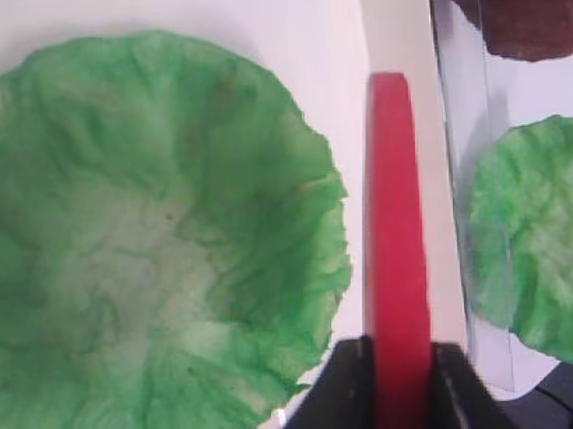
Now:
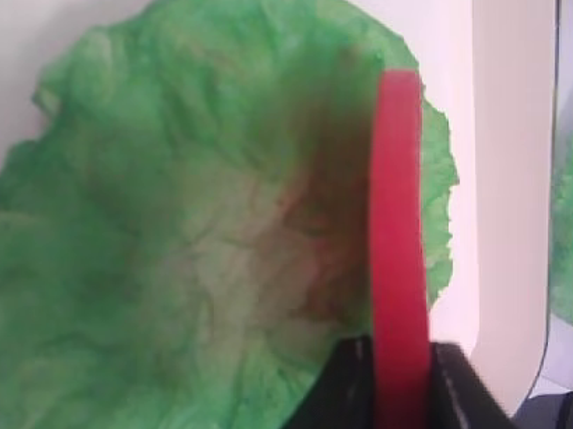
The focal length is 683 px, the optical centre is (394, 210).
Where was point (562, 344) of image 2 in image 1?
[495, 347]
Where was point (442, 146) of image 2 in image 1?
[326, 163]
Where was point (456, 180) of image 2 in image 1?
[344, 193]
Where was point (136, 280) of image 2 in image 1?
[39, 287]
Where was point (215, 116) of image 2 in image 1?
[101, 146]
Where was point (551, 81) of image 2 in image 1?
[438, 106]
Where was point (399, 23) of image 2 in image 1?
[290, 63]
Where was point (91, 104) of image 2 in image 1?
out of view
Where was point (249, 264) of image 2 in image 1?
[147, 273]
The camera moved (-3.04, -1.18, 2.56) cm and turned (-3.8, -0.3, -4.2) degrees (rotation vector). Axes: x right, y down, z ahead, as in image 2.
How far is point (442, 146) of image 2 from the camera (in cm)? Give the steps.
In image 1: (326, 163)
Lens distortion: small
With the camera's turn undone = (326, 163) rotated by (3.8, 0.3, 4.2) degrees = (334, 113)
Shift in x = 334 - 442 = -108 px
Pixels from centre = 334 - 394 = -60 px
Depth = (focal length × move right - pixels from centre × move ahead) / shift = (683 × (-3.04) - (-60) × 2.56) / (-108) = (-2076.32 - (-153.6)) / (-108) = -1922.72 / (-108) = 17.8 cm
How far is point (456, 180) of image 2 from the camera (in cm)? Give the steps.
In image 1: (344, 193)
Lens distortion: small
With the camera's turn undone = (344, 193) rotated by (3.8, 0.3, 4.2) degrees = (350, 144)
Shift in x = 350 - 456 = -106 px
Pixels from centre = 350 - 394 = -44 px
Depth = (focal length × move right - pixels from centre × move ahead) / shift = (683 × (-3.04) - (-44) × 2.56) / (-106) = (-2076.32 - (-112.64)) / (-106) = -1963.68 / (-106) = 18.5 cm
